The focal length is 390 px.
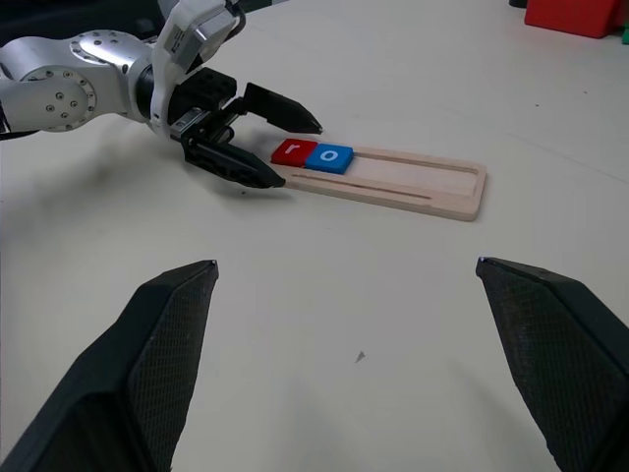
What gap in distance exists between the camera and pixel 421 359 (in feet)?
0.635

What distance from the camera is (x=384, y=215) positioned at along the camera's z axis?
273 millimetres

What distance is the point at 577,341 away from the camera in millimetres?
66

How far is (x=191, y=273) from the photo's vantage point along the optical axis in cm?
8.5

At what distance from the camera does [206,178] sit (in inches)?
12.87

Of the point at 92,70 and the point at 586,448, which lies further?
the point at 92,70

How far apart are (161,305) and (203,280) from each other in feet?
0.073

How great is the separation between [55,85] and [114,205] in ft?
0.318

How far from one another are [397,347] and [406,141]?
20.3cm

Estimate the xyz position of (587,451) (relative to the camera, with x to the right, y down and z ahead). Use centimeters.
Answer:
(4.6, 3.6, 6.3)

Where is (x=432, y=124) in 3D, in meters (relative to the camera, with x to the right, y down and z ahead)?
(0.113, -0.102, 0.354)

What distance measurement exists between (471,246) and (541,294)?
0.176m

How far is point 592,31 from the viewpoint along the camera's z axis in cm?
44.5

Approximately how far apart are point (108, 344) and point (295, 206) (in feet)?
0.763

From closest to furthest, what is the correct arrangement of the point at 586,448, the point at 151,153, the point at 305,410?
the point at 586,448
the point at 305,410
the point at 151,153

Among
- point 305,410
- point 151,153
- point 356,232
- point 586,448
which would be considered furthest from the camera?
point 151,153

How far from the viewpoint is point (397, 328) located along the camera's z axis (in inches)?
8.18

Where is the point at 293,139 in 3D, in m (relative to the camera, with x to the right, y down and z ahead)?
(-0.014, -0.083, 0.335)

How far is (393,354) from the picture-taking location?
7.76 inches

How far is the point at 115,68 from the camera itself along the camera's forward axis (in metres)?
0.301

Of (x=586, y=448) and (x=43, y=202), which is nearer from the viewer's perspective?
(x=586, y=448)

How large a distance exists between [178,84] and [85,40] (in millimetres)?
86
